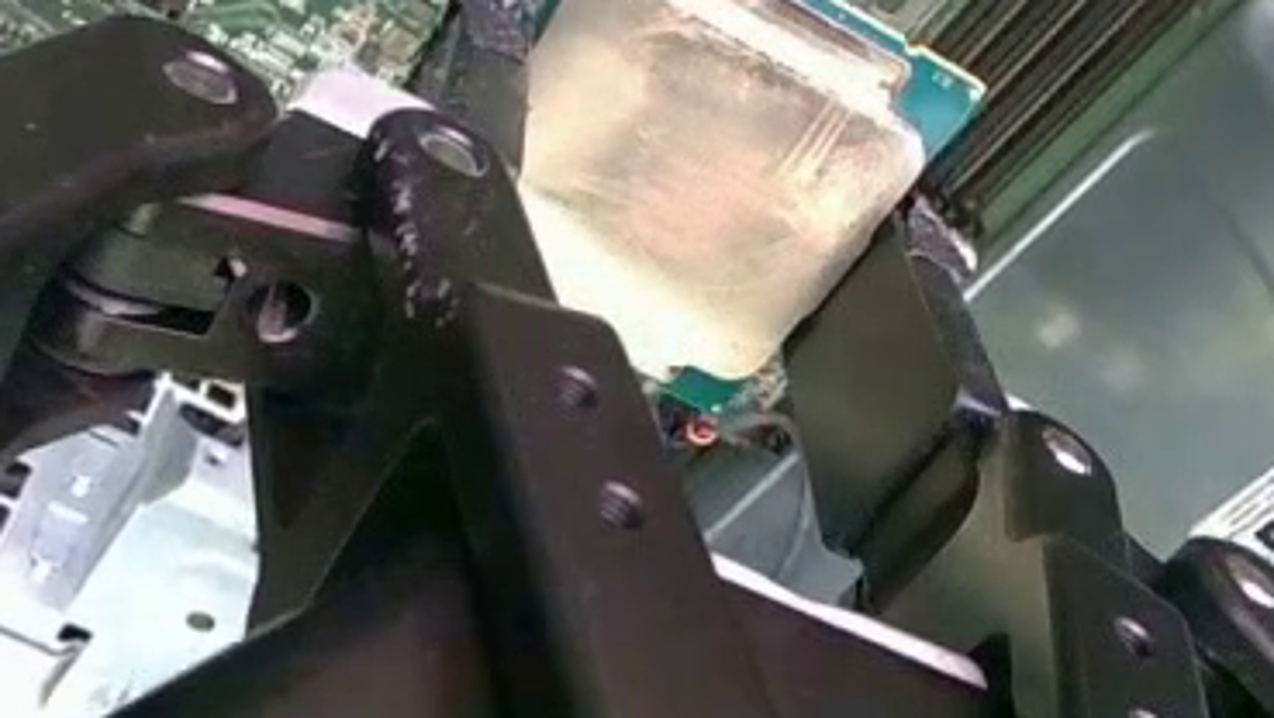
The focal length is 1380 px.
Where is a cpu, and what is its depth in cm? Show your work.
Position in the image: (712, 136)
Opposite edges: (529, 57), (857, 250)
Apparent size = √((857 - 529)² + (250 - 57)²) = 381 px
Actual size ≈ 4.1 cm
Distance = focal length × actual size / apparent size = 1380 × 4.1 / 381 = 14.9 cm
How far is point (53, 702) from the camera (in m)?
0.297
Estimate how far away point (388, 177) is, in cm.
10.7
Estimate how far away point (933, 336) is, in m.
0.133
